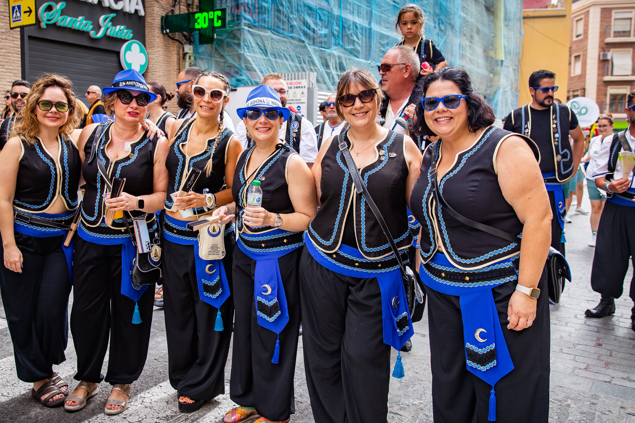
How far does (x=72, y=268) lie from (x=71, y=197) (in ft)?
1.55

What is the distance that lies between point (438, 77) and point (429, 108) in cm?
16

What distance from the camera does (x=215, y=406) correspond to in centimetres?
358

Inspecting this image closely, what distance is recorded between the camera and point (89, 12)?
43.5ft

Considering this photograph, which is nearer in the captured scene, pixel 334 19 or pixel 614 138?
pixel 614 138

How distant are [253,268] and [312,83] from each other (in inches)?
402

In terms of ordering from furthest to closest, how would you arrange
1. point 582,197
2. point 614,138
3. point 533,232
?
1. point 582,197
2. point 614,138
3. point 533,232

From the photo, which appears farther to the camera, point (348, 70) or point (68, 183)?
point (68, 183)

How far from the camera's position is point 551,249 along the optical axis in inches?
102

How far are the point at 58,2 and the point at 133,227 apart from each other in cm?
1143

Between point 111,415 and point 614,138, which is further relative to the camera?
point 614,138

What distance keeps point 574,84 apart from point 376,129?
59.7 meters

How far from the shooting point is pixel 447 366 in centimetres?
261

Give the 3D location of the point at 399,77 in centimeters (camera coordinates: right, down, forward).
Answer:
(63, -103, 422)

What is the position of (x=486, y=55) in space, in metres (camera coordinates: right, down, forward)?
(8.26, -7.66, 27.03)

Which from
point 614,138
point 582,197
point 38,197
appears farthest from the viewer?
point 582,197

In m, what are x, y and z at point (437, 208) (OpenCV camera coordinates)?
(0.56, -0.01, 2.54)

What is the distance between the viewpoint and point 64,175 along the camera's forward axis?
3.52m

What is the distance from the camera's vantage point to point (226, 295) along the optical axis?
3.42 metres

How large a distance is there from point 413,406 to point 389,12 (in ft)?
61.8

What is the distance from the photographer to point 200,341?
11.5ft

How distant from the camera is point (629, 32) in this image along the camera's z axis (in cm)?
5281

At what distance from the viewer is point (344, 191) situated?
286 cm
